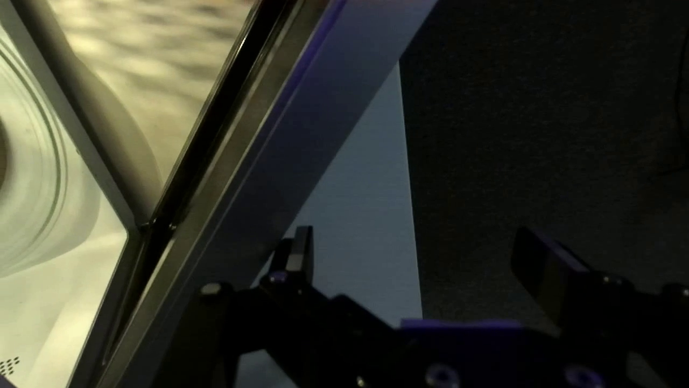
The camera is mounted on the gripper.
<question>In this picture, how far from the camera is the surface at column 655, row 251? Measure in metres. Tell me briefly.</question>
<answer>2.33 meters.</answer>
<question>please estimate depth for the surface at column 483, row 246
Measure in metres. Answer in a sentence.</question>
<answer>The camera is 1.96 meters from the surface at column 483, row 246.</answer>
<question>Report the depth value at the surface at column 472, row 88. Measure in metres. Tell me briefly.</question>
<answer>It's 1.49 meters away.</answer>
<question>Tell me the distance from the camera to the surface at column 518, row 172. Measure in metres. Tell me briefly.</question>
<answer>Looks like 1.77 meters.</answer>
<question>From the camera's point of view, is the surface at column 642, row 28 or the surface at column 211, row 79 farther away? Tell me briefly.</question>
<answer>It's the surface at column 642, row 28.</answer>
<question>How much distance separates the camera from the surface at column 468, row 69? Measure in metres. Tell me briefly.</question>
<answer>1.45 meters.</answer>
<question>Tell me how far it is between the surface at column 483, row 246 and the surface at column 642, row 28. Measure in metres. Tell me briefly.</question>
<answer>About 1.16 meters, straight-line.</answer>
